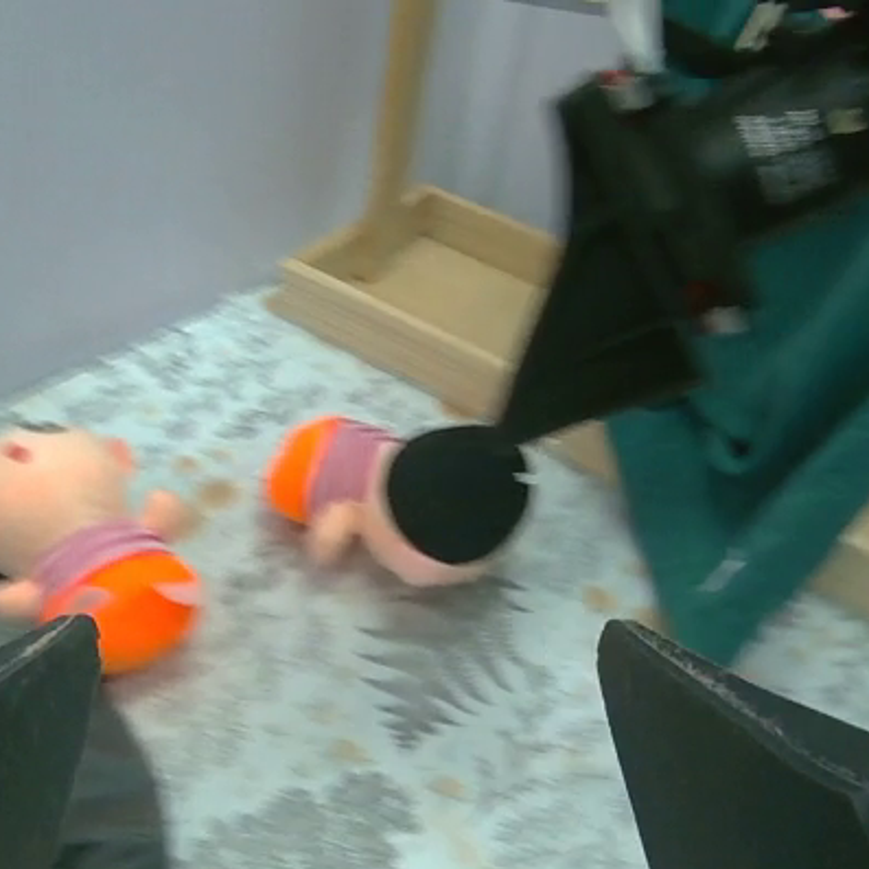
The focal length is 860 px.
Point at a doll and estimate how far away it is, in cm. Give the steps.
Position in the image: (33, 504)
Edge pixels: (1, 616), (126, 496)
Size in the image = sqrt((126 - 1)^2 + (616 - 496)^2) = 173 px
Actual size ≈ 9.8 cm
Depth = focal length * actual size / size in the image = 860 * 9.8 / 173 = 48.7 cm
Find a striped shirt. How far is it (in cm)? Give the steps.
Position in the image: (340, 480)
Edge pixels: (323, 509), (370, 428)
Size in the image = sqrt((370 - 323)^2 + (509 - 428)^2) = 94 px
Actual size ≈ 6.3 cm
Depth = focal length * actual size / size in the image = 860 * 6.3 / 94 = 57.6 cm
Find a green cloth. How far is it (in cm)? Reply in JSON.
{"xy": [745, 480], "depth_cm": 55.1}
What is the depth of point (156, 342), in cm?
72.1
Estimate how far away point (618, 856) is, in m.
0.453
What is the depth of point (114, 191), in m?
0.638
